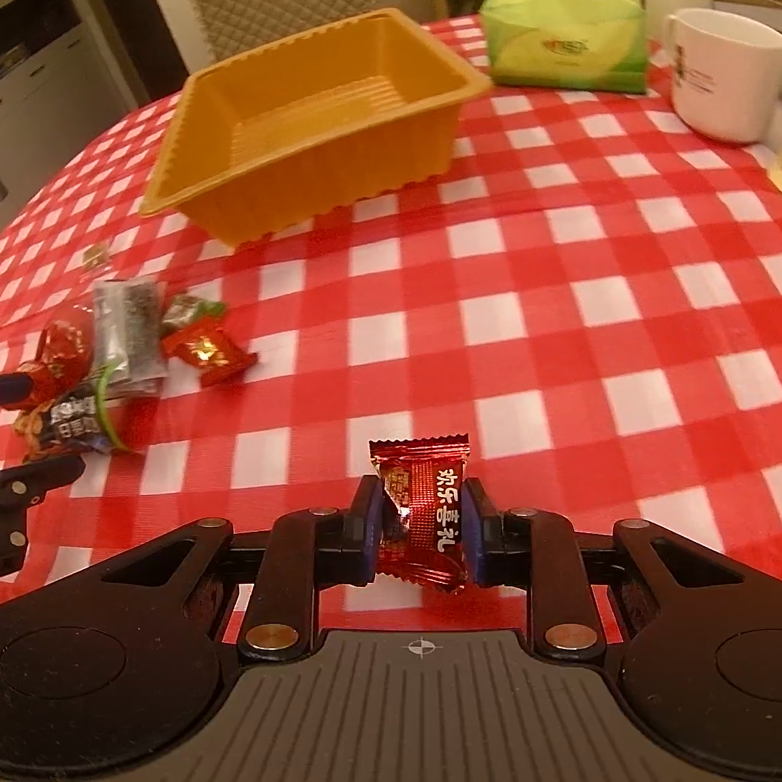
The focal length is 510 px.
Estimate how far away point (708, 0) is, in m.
0.33
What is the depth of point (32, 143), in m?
1.80
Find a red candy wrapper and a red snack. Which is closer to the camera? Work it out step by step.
Red candy wrapper: pixel (420, 472), depth ≈ 14.2 cm
Red snack: pixel (204, 343), depth ≈ 23.9 cm
Comparison: 14.2 < 23.9
Closer: red candy wrapper
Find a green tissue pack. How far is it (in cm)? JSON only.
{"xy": [567, 26], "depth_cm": 31.8}
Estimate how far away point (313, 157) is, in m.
0.27
